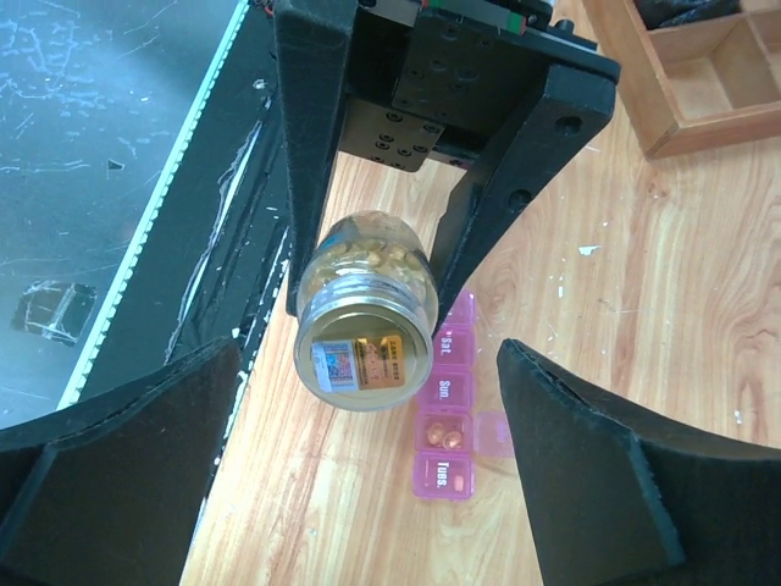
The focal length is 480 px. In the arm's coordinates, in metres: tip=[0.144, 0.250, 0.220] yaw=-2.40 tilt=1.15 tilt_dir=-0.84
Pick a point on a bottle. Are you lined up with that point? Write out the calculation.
Bottle: pixel (367, 304)
Spot straight below the gripper: (366, 352)
Offset right in the picture: about 0.001 m
Offset up in the picture: about 0.010 m
Picture right, in the arm's axes = (cos(yaw), sin(yaw)) = (cos(-2.40), sin(-2.40)) = (-0.737, -0.675)
Picture up, in the arm's axes = (-sin(yaw), cos(yaw)) = (0.675, -0.737)
Move = offset right * picture right + offset up * picture up = 0.001 * (-0.737, -0.675) + 0.010 * (0.675, -0.737) = (0.006, -0.008) m
Target = tip + move = (0.144, 0.250) + (0.006, -0.008) = (0.150, 0.242) m
Distance to move = sqrt(0.006^2 + (-0.008)^2) = 0.010 m
Lined up (within 0.02 m)? 0.010 < 0.02, so yes
